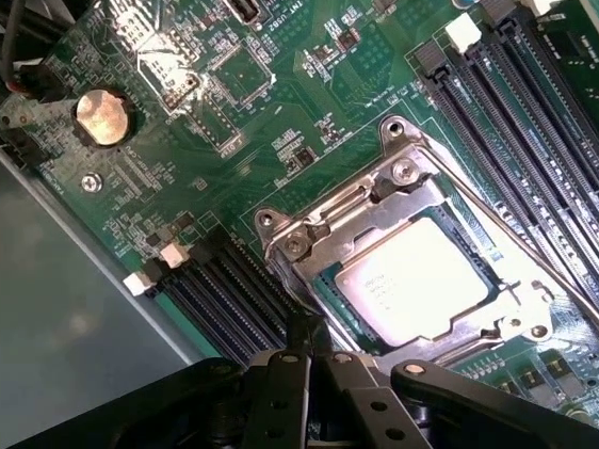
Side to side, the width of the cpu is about 1.7 in.
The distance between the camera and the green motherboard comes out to 5.8 in.
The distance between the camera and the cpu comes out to 5.9 in.
